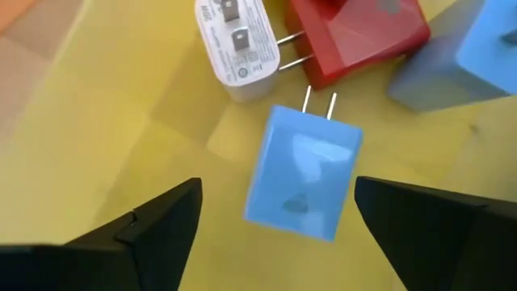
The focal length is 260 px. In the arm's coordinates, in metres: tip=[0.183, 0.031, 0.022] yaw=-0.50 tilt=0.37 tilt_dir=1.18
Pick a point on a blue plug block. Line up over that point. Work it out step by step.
Blue plug block: at (303, 175)
Spot straight below the gripper: (281, 185)
Offset right in the picture ≈ 0.010 m
Offset up in the picture ≈ 0.004 m
Picture right, in the arm's axes = (cos(yaw), sin(yaw)) = (cos(-0.50), sin(-0.50)) = (0.878, -0.479)
Picture up, in the arm's axes = (-sin(yaw), cos(yaw)) = (0.479, 0.878)
Move = offset right · picture right + offset up · picture up = 0.010 · (0.878, -0.479) + 0.004 · (0.479, 0.878) = (0.011, -0.001) m
Goal = tip + move = (0.183, 0.031) + (0.011, -0.001) = (0.194, 0.030) m
Length of the move = √(0.011² + (-0.001)²) = 0.011 m
Lined up already (within 0.02 m)? 0.011 < 0.02, so yes
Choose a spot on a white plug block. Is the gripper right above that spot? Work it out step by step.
White plug block: at (235, 47)
Spot straight below the gripper: (281, 185)
Offset right in the picture ≈ -0.019 m
Offset up in the picture ≈ 0.057 m
Picture right, in the arm's axes = (cos(yaw), sin(yaw)) = (cos(-0.50), sin(-0.50)) = (0.878, -0.479)
Picture up, in the arm's axes = (-sin(yaw), cos(yaw)) = (0.479, 0.878)
Move = offset right · picture right + offset up · picture up = -0.019 · (0.878, -0.479) + 0.057 · (0.479, 0.878) = (0.011, 0.059) m
Goal = tip + move = (0.183, 0.031) + (0.011, 0.059) = (0.194, 0.090) m
Length of the move = √(0.011² + 0.059²) = 0.060 m
Lined up (within 0.02 m)? 0.060 ≥ 0.02, so no
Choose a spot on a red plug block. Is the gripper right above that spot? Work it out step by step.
Red plug block: at (360, 34)
Spot straight below the gripper: (281, 185)
Offset right in the picture ≈ 0.037 m
Offset up in the picture ≈ 0.070 m
Picture right, in the arm's axes = (cos(yaw), sin(yaw)) = (cos(-0.50), sin(-0.50)) = (0.878, -0.479)
Picture up, in the arm's axes = (-sin(yaw), cos(yaw)) = (0.479, 0.878)
Move = offset right · picture right + offset up · picture up = 0.037 · (0.878, -0.479) + 0.070 · (0.479, 0.878) = (0.066, 0.044) m
Goal = tip + move = (0.183, 0.031) + (0.066, 0.044) = (0.249, 0.075) m
Length of the move = √(0.066² + 0.044²) = 0.079 m
Lined up (within 0.02 m)? 0.079 ≥ 0.02, so no
